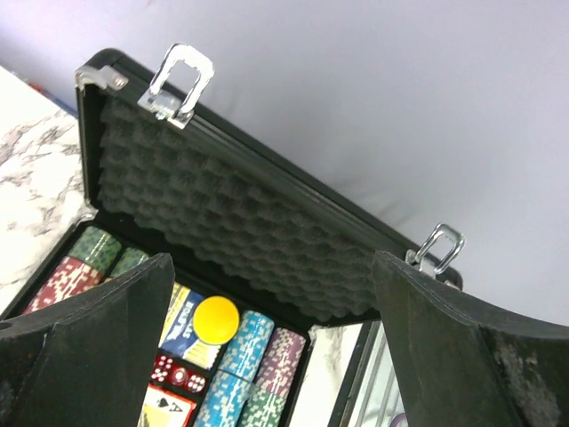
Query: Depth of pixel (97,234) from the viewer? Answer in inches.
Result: Approximately 13.5 inches
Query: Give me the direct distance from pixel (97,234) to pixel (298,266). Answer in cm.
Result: Approximately 20.1 centimetres
